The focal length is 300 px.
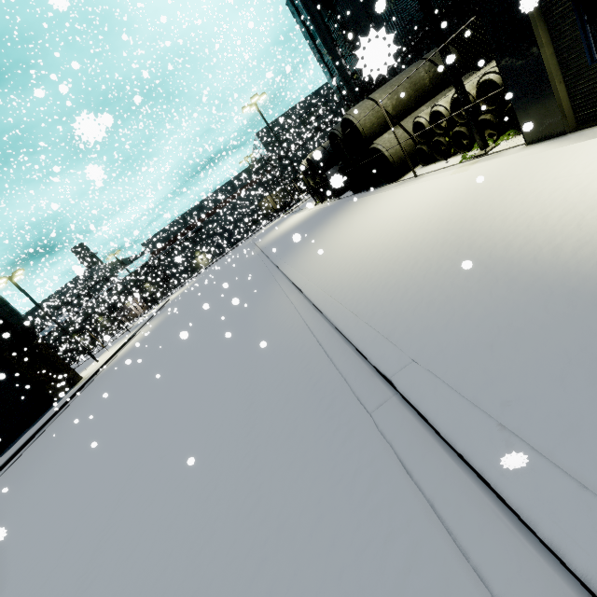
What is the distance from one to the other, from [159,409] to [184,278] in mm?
59700

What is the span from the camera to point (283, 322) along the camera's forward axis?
7.57 meters

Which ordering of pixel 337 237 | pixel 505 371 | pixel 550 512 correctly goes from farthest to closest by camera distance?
pixel 337 237 > pixel 505 371 > pixel 550 512

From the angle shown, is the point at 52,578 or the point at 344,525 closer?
the point at 344,525

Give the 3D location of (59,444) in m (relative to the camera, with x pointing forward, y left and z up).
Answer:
(11.27, 9.03, -5.51)

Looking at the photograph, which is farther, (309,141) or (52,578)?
(309,141)

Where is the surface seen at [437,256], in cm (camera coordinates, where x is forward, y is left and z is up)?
(492, -228, 70)

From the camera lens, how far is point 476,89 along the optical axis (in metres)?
8.41

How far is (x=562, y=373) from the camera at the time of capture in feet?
7.30

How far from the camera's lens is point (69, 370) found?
2325 cm

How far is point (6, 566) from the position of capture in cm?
563

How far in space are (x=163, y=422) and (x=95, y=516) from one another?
1985 mm

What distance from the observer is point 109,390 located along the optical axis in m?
14.2

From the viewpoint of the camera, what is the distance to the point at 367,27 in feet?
65.1

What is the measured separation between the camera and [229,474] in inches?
157

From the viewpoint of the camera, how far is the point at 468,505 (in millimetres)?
2066

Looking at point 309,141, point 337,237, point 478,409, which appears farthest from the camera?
point 309,141

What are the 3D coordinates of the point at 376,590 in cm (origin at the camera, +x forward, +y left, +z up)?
(205, -53, -200)

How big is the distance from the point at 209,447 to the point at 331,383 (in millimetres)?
2313

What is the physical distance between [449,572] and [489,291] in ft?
8.81

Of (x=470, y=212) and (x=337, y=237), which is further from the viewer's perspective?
(x=337, y=237)

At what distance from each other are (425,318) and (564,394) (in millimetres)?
1717

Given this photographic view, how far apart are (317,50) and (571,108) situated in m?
27.2
